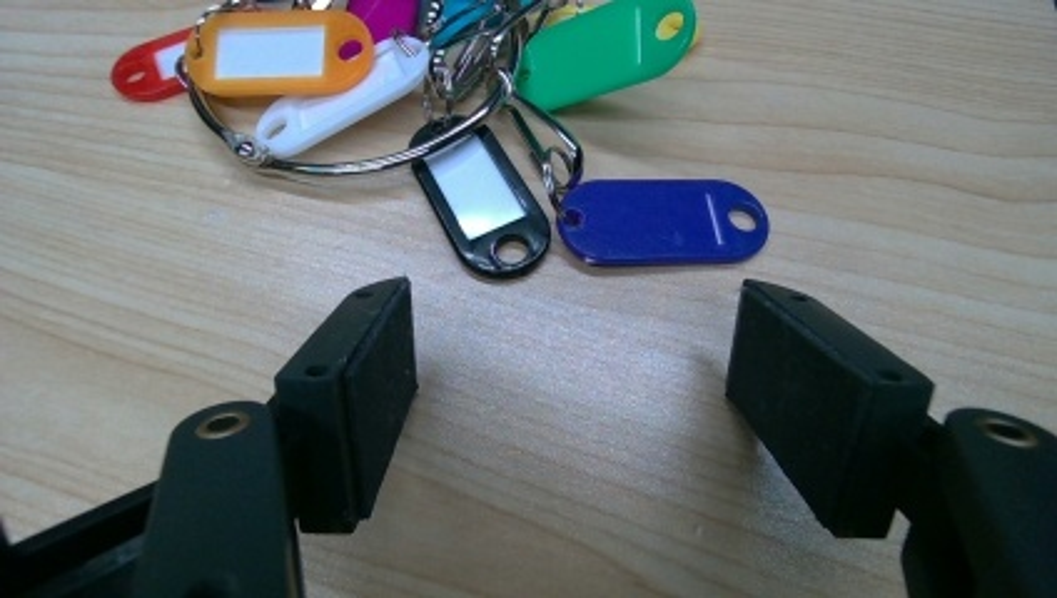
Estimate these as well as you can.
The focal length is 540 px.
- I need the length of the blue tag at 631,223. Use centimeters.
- Around 5 centimetres.
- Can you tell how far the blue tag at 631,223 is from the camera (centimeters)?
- Around 12 centimetres.
